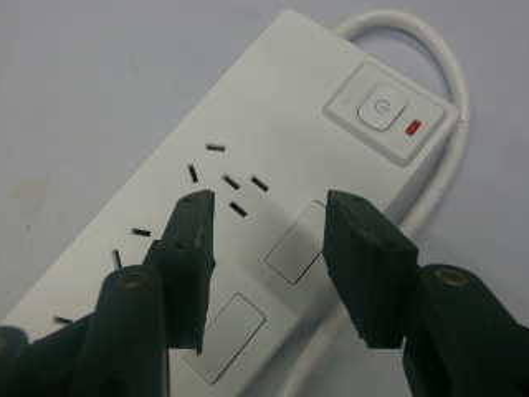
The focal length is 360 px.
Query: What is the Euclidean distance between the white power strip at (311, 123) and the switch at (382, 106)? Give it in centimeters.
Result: approximately 2.7 cm
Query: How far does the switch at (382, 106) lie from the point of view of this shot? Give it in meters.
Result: approximately 0.136 m
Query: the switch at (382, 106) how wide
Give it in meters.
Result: approximately 0.012 m
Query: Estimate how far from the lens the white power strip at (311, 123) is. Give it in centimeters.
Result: approximately 14.1 cm
